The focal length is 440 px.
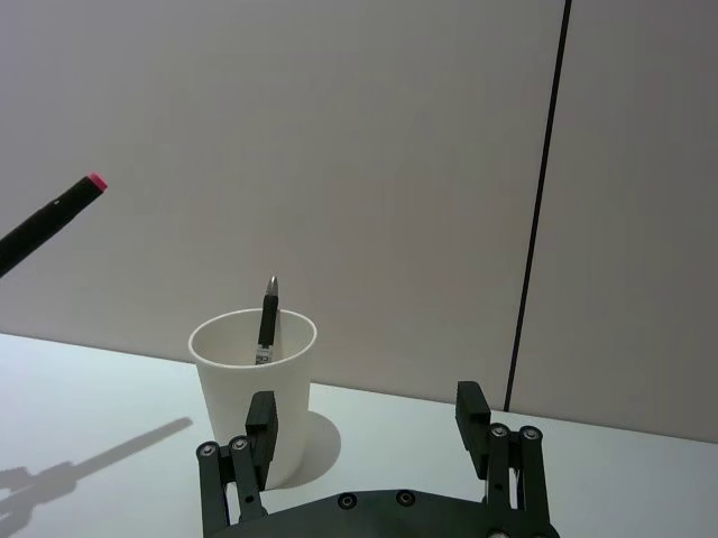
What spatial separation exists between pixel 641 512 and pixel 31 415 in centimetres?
50.0

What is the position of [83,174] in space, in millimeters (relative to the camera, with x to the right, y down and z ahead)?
(-264, -93, 423)

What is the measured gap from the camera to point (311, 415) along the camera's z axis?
39.6 cm

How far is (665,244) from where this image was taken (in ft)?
1.077

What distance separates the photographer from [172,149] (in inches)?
15.57

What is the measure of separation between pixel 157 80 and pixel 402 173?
225 mm

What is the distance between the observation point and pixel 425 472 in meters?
0.339

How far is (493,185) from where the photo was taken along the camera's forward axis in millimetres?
344

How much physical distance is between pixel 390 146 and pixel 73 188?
0.735 feet

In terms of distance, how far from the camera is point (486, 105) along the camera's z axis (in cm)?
32.6

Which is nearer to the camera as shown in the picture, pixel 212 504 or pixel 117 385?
pixel 212 504

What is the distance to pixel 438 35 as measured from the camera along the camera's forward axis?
1.042 feet

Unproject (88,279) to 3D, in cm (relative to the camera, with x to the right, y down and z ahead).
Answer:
(-28.6, 1.0, 46.6)

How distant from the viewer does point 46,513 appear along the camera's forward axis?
1.017ft

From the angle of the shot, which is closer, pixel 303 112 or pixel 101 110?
pixel 303 112

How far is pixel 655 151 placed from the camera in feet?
1.016

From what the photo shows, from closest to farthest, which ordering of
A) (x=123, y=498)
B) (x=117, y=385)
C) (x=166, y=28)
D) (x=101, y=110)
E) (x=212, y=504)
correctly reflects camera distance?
1. (x=212, y=504)
2. (x=123, y=498)
3. (x=166, y=28)
4. (x=101, y=110)
5. (x=117, y=385)

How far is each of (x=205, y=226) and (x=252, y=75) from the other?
143 mm

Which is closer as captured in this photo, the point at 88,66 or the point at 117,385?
the point at 88,66

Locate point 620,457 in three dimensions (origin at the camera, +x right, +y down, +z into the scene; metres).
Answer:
(0.210, 0.149, 0.347)

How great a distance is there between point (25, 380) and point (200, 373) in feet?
0.909

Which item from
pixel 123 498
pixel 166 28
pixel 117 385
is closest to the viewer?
pixel 123 498

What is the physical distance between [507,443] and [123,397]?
1.289ft
